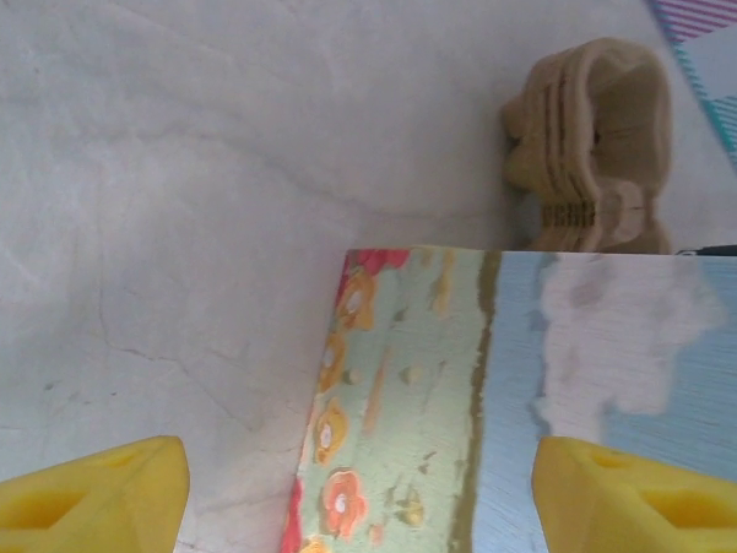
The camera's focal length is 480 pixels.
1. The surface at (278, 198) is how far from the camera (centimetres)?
Estimated at 27.0 centimetres.
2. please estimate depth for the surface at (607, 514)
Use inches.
2.7 inches.
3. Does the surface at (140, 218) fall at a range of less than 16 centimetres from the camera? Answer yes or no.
no
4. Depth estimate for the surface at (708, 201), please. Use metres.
0.547 metres or so.
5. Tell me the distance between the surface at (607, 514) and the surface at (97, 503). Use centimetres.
I get 7.2 centimetres.
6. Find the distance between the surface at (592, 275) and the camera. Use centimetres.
Maybe 16.1 centimetres.
